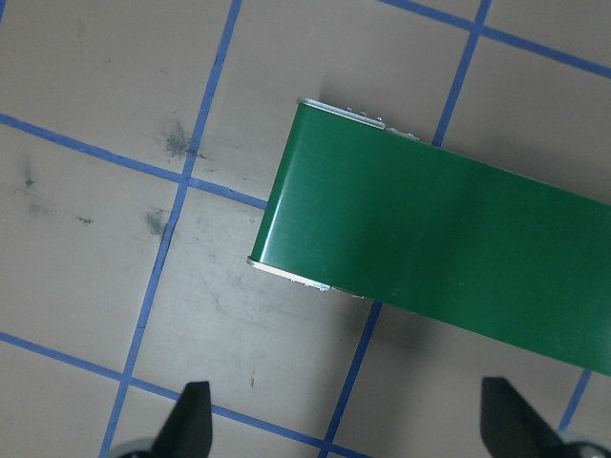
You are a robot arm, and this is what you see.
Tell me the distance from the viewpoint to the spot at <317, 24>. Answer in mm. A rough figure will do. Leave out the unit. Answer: 454
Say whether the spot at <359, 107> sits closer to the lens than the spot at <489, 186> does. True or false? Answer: False
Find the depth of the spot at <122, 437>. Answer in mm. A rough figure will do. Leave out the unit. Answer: 510
